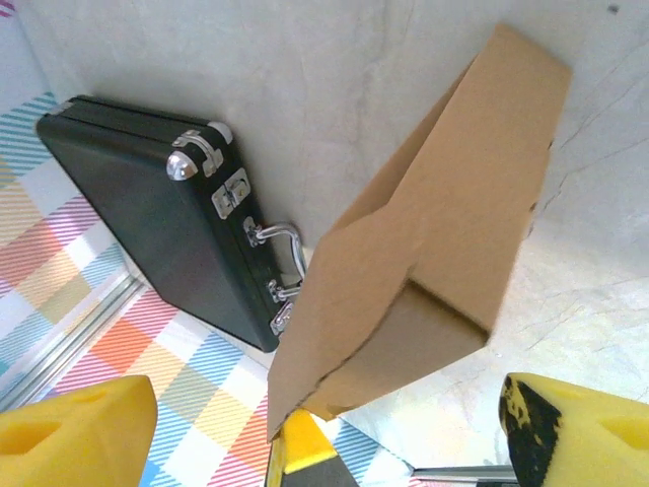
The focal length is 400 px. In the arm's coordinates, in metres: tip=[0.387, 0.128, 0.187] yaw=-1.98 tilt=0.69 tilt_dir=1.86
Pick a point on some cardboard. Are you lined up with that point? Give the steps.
Cardboard: pixel (400, 299)
Where the gripper would land if lowered vertically: (520, 76)
Offset right in the image ≈ 0.005 m (measured parallel to the ground, though from here the point appears left of the landing spot)
Offset up in the image ≈ 0.011 m (measured parallel to the ground, though from here the point appears below the landing spot)
Image right, in the arm's axes = (cos(yaw), sin(yaw)) = (cos(-1.98), sin(-1.98)) = (-0.398, -0.917)
Image up, in the arm's axes = (-sin(yaw), cos(yaw)) = (0.917, -0.398)
Move = offset right * image right + offset up * image up = 0.005 * (-0.398, -0.917) + 0.011 * (0.917, -0.398) = (0.008, -0.009) m
New position = tip + move = (0.387, 0.128) + (0.008, -0.009) = (0.395, 0.119) m
Length of the move = sqrt(0.008^2 + (-0.009)^2) = 0.012 m
Lined up (within 0.02 m)? 0.012 < 0.02, so yes
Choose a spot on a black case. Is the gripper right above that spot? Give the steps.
Black case: pixel (118, 149)
Where the gripper would land if lowered vertically: (520, 76)
Offset right in the image ≈ -0.261 m
Offset up in the image ≈ -0.098 m
Image right, in the arm's axes = (cos(yaw), sin(yaw)) = (cos(-1.98), sin(-1.98)) = (-0.398, -0.917)
Image up, in the arm's axes = (-sin(yaw), cos(yaw)) = (0.917, -0.398)
Move = offset right * image right + offset up * image up = -0.261 * (-0.398, -0.917) + (-0.098) * (0.917, -0.398) = (0.014, 0.278) m
New position = tip + move = (0.387, 0.128) + (0.014, 0.278) = (0.401, 0.406) m
Length of the move = sqrt(0.014^2 + 0.278^2) = 0.278 m
Lined up (within 0.02 m)? 0.278 >= 0.02, so no
